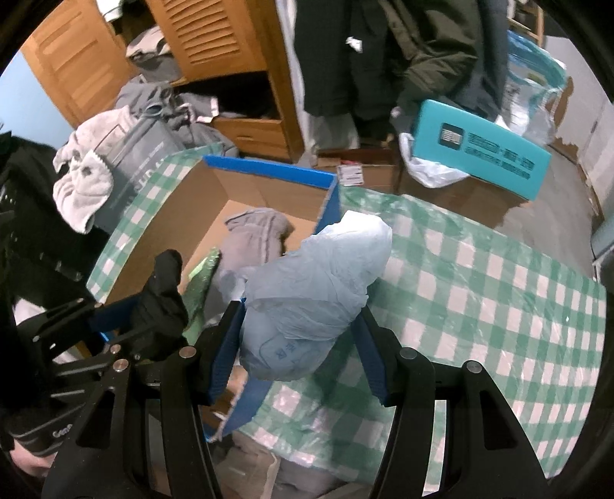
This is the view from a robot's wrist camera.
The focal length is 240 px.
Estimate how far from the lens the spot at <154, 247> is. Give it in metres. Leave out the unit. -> 0.303
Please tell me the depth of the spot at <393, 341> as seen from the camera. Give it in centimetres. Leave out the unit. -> 8.2
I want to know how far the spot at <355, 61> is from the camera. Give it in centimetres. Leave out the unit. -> 40.2
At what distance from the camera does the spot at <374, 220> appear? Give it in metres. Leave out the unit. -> 0.105
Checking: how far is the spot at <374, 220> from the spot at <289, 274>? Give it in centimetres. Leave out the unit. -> 4.6
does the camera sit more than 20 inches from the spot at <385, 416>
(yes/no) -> No
